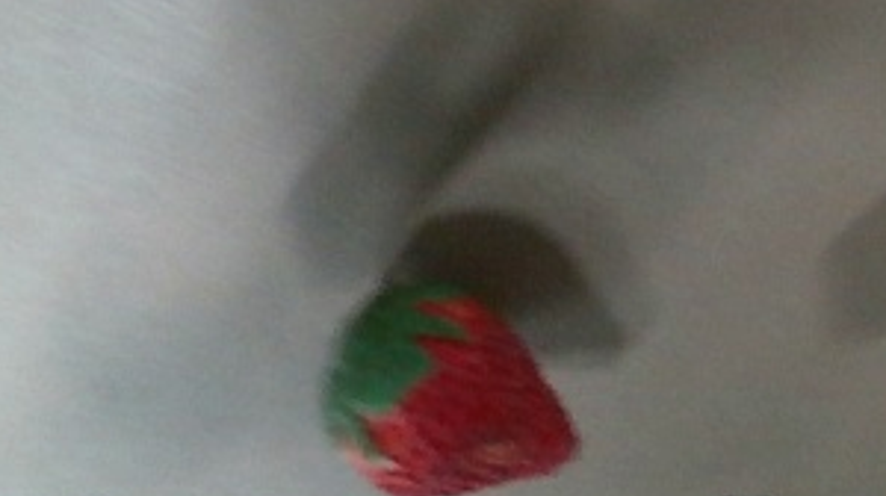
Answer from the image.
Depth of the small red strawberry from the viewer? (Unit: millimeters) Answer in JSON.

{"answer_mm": 169}

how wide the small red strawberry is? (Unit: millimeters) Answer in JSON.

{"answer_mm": 31}

